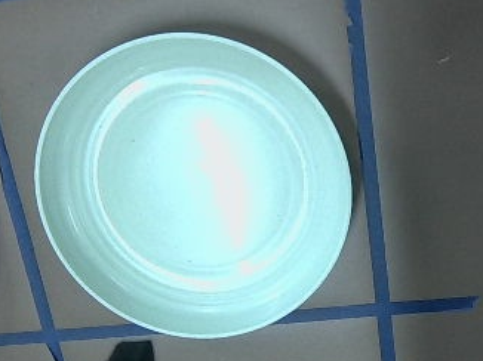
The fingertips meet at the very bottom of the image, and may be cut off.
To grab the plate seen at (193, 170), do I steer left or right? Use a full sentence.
Measured against the claw, the plate seen at (193, 170) lies left.
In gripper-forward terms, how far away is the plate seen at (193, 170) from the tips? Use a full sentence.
The forward distance from the fingertips along the gripper's axis to the plate seen at (193, 170) is 28.3 cm.
